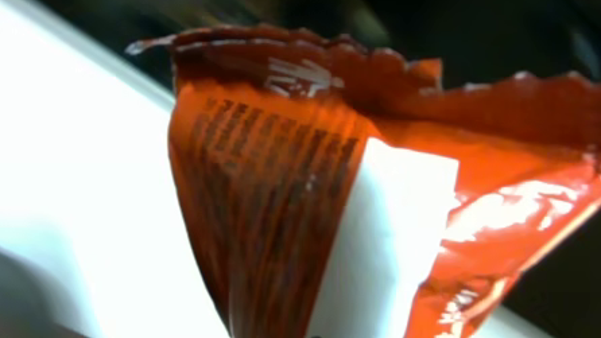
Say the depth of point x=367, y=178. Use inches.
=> 2.5 inches.
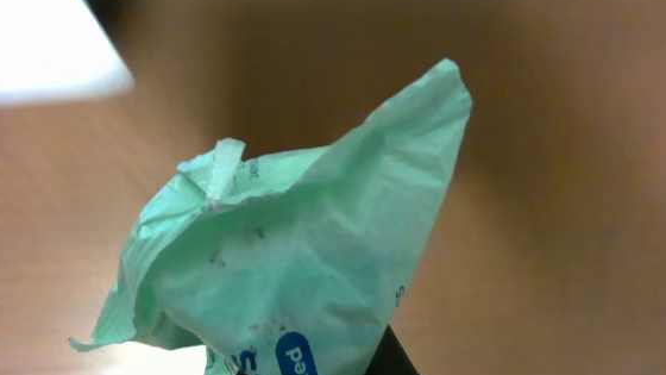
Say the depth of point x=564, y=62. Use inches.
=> 7.1 inches.
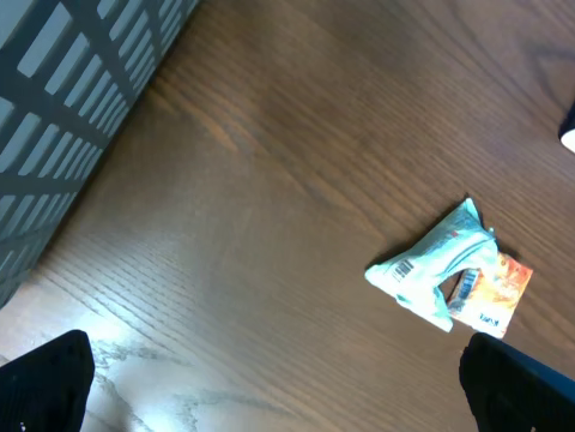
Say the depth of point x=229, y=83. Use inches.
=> 13.6 inches.
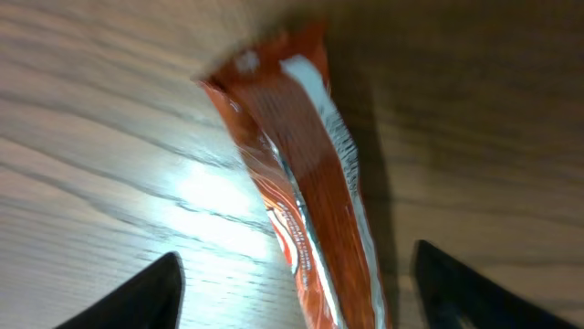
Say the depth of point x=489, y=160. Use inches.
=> 4.8 inches.
